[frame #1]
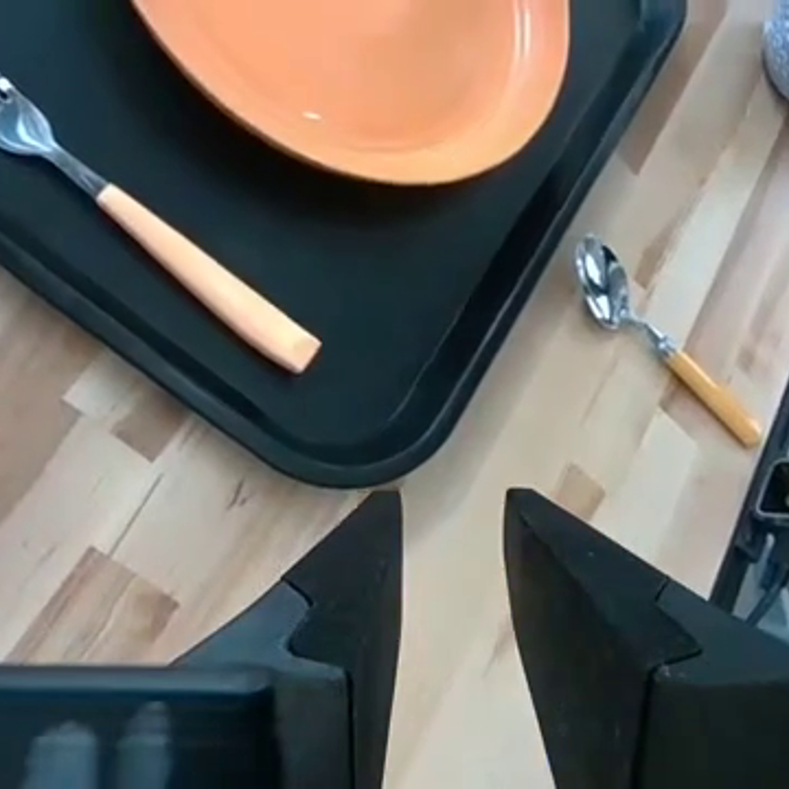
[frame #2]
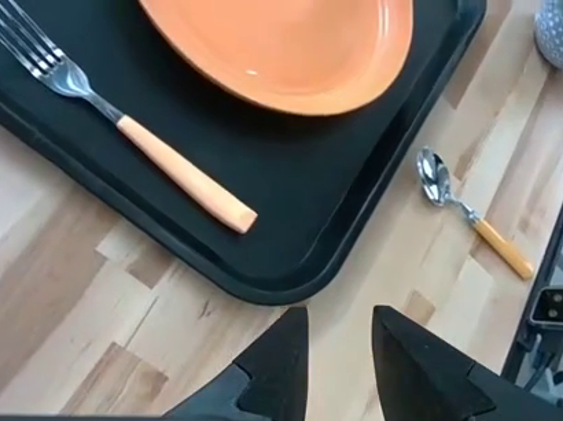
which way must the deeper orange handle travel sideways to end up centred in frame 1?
Left

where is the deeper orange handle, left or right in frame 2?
Right

